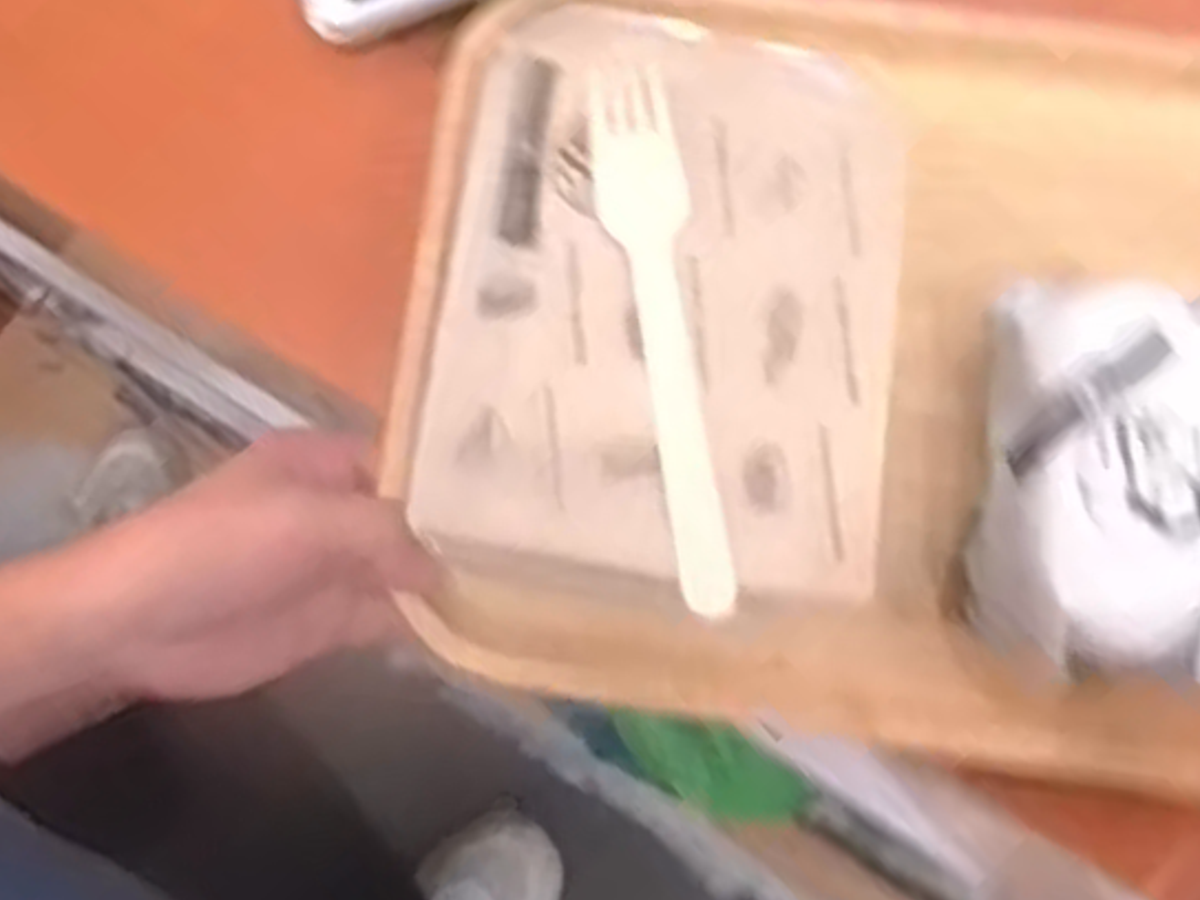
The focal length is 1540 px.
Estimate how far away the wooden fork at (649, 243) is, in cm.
42.9
